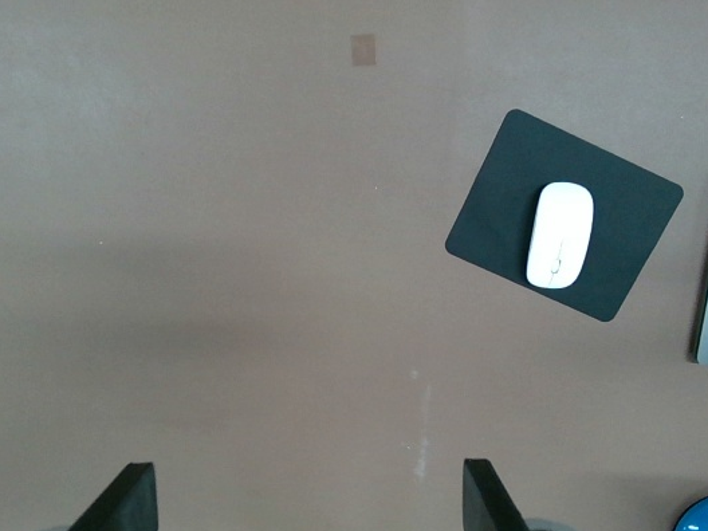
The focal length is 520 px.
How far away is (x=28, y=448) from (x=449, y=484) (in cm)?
51.0

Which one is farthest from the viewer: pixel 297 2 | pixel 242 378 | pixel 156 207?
pixel 242 378

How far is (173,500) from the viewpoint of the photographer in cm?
62.4

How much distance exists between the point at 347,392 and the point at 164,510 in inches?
10.91

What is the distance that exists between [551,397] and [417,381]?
155mm

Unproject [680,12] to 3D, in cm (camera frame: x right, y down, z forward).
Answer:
(32.0, -24.8, 51.6)

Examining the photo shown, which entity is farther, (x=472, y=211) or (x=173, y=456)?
(x=173, y=456)

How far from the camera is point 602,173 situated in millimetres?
546

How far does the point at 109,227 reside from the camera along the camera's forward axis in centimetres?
56.0

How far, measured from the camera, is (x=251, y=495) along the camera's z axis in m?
0.622

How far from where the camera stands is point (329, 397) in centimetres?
59.7

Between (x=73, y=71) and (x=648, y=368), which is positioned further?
(x=648, y=368)

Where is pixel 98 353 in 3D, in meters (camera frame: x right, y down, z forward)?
(-0.294, 0.101, 0.589)

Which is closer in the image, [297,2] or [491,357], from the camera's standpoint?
[297,2]

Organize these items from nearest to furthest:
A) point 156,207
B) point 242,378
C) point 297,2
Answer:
point 297,2 < point 156,207 < point 242,378

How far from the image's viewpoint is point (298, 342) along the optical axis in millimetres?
584

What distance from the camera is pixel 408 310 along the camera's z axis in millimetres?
576

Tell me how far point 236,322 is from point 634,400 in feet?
1.518

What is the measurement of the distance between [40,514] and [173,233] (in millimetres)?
401

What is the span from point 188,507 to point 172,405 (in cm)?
13.6

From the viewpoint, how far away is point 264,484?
619mm

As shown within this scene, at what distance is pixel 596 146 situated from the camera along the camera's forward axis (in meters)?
0.541

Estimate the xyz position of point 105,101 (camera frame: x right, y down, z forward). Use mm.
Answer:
(-259, -171, 536)
